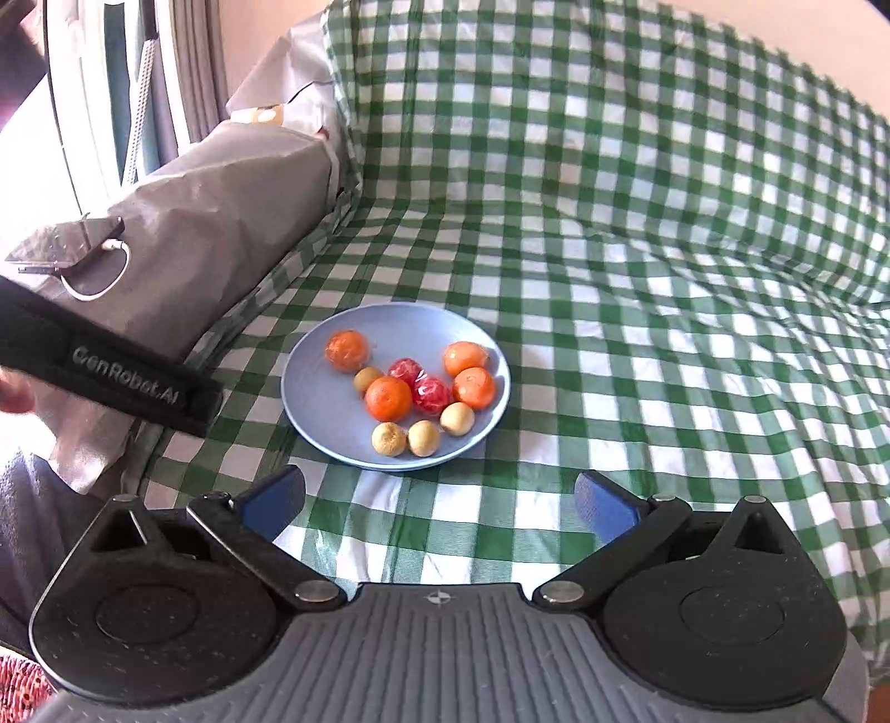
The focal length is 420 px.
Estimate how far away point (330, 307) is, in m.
0.46
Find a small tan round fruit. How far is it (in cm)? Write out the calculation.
Location: (387, 437)
Opposite edges: (371, 439), (405, 439)
Span in pixels = 405 − 371 = 34 px
Real span ≈ 2.6 cm
Depth = focal length × real span / span in pixels = 420 × 2.6 / 34 = 32.1 cm
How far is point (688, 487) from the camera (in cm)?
30.3
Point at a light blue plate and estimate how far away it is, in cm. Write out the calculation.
Location: (322, 405)
Opposite edges: (281, 387), (509, 387)
Span in pixels = 509 − 281 = 228 px
Real span ≈ 19.6 cm
Depth = focal length × real span / span in pixels = 420 × 19.6 / 228 = 36.1 cm
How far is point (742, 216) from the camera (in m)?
0.53
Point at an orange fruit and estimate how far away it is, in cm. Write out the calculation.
Location: (387, 397)
Opposite edges: (364, 398), (411, 398)
Span in pixels = 411 − 364 = 47 px
Real span ≈ 3.9 cm
Depth = focal length × real span / span in pixels = 420 × 3.9 / 47 = 34.9 cm
